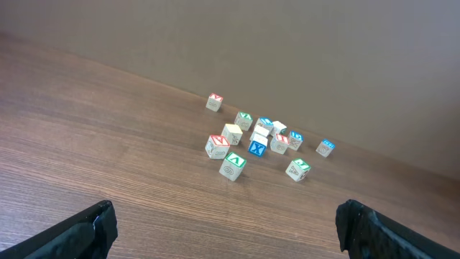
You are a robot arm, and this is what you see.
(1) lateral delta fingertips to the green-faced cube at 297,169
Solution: Right 12.7 cm
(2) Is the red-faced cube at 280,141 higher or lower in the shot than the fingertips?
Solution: Higher
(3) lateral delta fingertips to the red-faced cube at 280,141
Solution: Right 10.7 cm
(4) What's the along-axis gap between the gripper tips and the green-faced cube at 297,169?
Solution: 29.4 cm
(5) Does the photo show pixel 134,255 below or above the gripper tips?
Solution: Below
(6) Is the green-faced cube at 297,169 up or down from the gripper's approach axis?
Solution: Down
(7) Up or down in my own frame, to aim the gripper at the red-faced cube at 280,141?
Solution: Down
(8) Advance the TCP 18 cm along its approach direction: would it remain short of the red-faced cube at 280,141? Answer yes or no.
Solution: Yes
